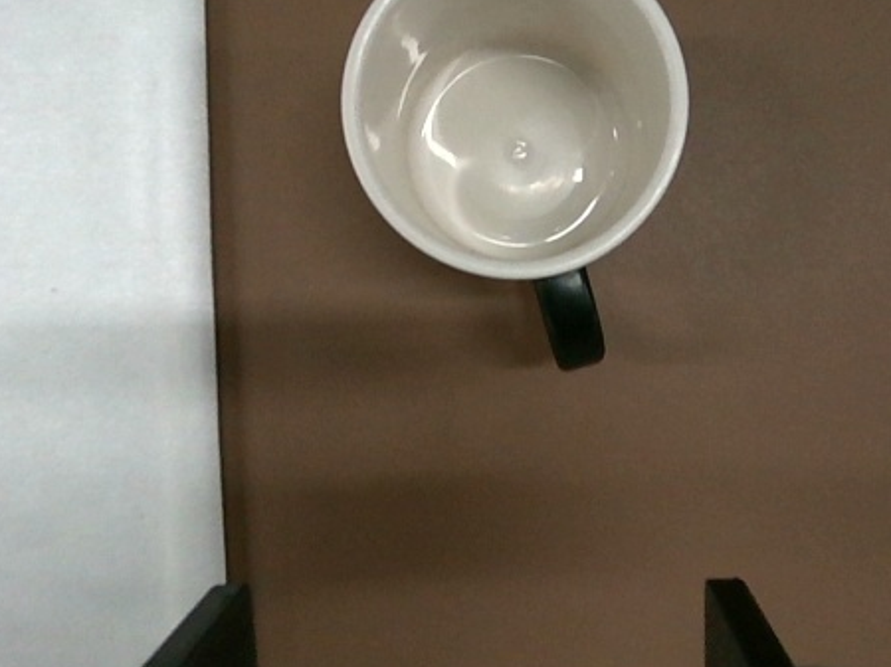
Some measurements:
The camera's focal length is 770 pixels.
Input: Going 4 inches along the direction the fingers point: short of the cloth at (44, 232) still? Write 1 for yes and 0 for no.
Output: 1
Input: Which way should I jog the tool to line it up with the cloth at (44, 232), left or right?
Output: left
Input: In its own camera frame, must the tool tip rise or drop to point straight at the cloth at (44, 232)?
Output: up
